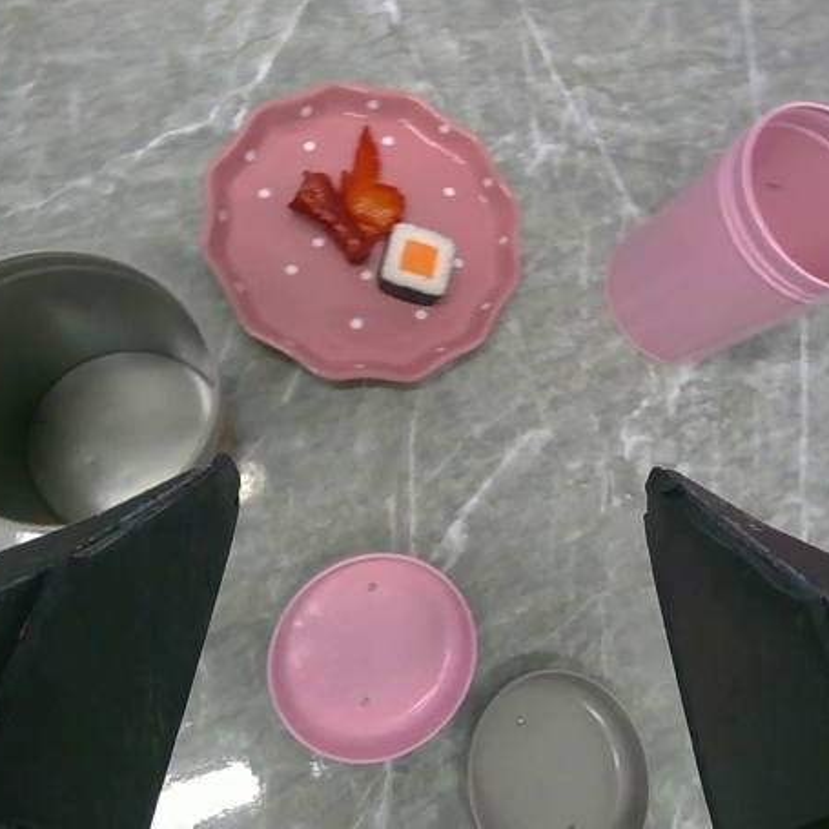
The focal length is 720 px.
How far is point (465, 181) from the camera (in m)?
0.477
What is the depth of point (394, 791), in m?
0.397
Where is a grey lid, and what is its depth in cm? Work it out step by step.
Pixel: (558, 755)
Opposite edges: (469, 748), (642, 748)
Span in pixels = 642 − 469 = 173 px
Physical span ≈ 10.5 cm
Distance from the camera = focal length × physical span ÷ span in pixels = 720 × 10.5 ÷ 173 = 43.7 cm
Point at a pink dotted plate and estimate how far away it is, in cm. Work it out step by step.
Pixel: (277, 290)
Opposite edges: (204, 228), (518, 237)
Span in pixels = √((518 − 204)² + (237 − 228)²) = 314 px
Physical span ≈ 19.3 cm
Distance from the camera = focal length × physical span ÷ span in pixels = 720 × 19.3 ÷ 314 = 44.3 cm
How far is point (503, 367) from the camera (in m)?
0.469
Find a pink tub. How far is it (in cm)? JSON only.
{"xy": [691, 290], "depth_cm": 42.1}
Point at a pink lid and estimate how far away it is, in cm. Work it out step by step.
Pixel: (372, 658)
Opposite edges: (294, 735), (449, 581)
Span in pixels = √((449 − 294)² + (735 − 581)²) = 218 px
Physical span ≈ 11.3 cm
Distance from the camera = focal length × physical span ÷ span in pixels = 720 × 11.3 ÷ 218 = 37.3 cm
